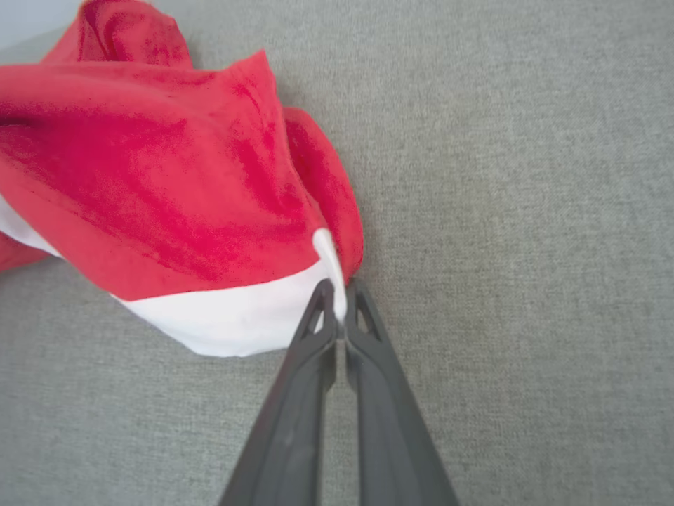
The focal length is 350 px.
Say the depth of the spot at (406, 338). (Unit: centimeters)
approx. 12.1cm
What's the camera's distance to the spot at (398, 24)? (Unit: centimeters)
approx. 17.0cm
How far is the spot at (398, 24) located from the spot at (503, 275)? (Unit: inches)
approx. 5.4in
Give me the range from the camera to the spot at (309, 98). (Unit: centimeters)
approx. 16.5cm
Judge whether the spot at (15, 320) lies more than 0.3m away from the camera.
no
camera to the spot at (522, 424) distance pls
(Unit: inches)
approx. 4.2in
